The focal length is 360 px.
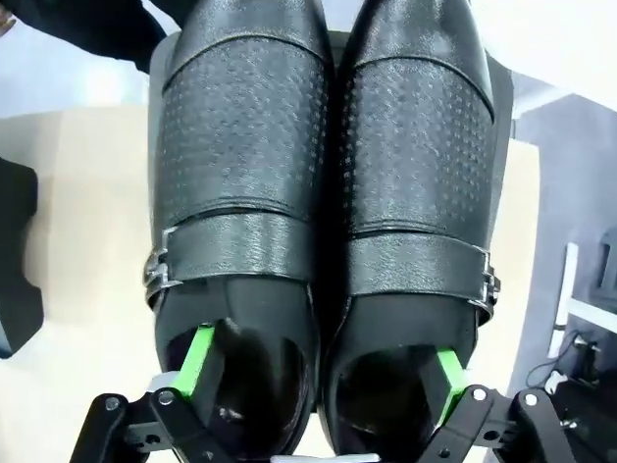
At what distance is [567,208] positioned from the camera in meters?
1.20

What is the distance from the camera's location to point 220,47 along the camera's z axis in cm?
11.8

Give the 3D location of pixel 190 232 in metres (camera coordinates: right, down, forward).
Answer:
(-0.040, 0.000, 0.116)

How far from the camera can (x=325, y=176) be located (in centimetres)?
13.3

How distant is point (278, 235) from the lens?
4.52 inches

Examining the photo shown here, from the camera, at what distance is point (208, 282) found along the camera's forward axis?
11.4 cm

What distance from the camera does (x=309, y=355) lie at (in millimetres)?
121

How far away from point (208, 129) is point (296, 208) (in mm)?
42

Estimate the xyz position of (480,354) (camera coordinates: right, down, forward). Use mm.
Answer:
(168, 120, 305)

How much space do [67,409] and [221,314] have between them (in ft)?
1.15

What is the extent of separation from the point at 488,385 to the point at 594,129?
1.55 m

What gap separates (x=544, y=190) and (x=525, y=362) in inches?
28.26

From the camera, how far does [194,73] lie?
4.73 inches

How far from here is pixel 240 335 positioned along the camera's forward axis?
4.58 inches

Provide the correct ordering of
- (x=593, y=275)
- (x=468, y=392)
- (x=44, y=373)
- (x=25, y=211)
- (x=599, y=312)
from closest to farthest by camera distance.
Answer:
(x=468, y=392) < (x=25, y=211) < (x=44, y=373) < (x=599, y=312) < (x=593, y=275)

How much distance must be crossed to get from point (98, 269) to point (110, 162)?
0.10 m

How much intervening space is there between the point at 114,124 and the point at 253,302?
0.27 meters

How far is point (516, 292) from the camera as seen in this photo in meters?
0.31

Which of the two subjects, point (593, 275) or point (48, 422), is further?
point (593, 275)

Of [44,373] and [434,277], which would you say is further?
[44,373]

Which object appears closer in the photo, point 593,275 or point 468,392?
point 468,392

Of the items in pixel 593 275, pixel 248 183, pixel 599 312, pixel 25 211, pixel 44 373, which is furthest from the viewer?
pixel 593 275

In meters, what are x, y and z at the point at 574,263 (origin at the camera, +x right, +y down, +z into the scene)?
(1.107, 0.128, 1.183)
